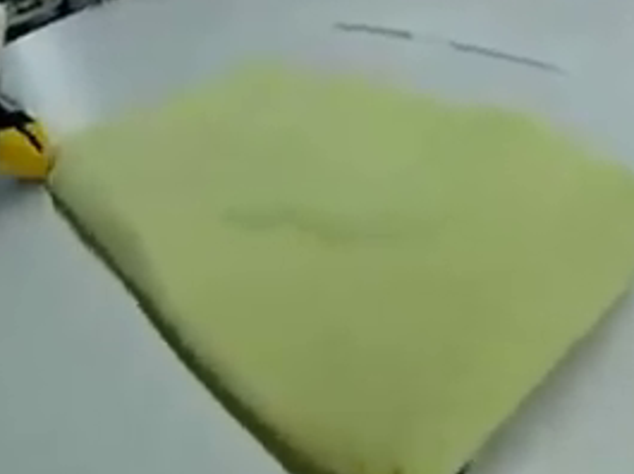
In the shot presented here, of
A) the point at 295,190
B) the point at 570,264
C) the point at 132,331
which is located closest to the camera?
the point at 570,264

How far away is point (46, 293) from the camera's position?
231 mm

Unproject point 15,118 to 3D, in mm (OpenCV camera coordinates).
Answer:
(-234, -92, 335)

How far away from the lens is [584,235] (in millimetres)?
181

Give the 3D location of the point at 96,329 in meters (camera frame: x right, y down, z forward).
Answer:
(-0.096, 0.038, 0.202)

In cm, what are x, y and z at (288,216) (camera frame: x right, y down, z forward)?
(-1.3, -0.9, 22.3)

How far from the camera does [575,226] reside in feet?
0.61

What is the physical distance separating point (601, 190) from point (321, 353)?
150mm

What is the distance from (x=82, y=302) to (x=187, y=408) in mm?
91

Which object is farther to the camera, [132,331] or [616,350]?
[132,331]

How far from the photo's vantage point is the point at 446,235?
7.57 inches

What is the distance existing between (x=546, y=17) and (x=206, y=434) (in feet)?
1.89

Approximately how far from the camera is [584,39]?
441 mm

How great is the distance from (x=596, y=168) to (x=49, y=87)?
0.68 metres

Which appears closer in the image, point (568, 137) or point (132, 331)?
point (132, 331)

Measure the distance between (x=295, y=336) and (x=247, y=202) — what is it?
91 millimetres

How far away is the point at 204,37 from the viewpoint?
0.64 metres

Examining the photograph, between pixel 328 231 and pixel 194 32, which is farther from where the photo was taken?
pixel 194 32

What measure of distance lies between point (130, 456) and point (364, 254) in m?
0.11

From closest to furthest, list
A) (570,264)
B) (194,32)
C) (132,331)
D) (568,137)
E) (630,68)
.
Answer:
(570,264) → (132,331) → (568,137) → (630,68) → (194,32)

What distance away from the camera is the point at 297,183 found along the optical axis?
0.803 ft

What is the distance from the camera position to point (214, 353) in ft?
0.56

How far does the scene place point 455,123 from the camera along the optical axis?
0.914 feet
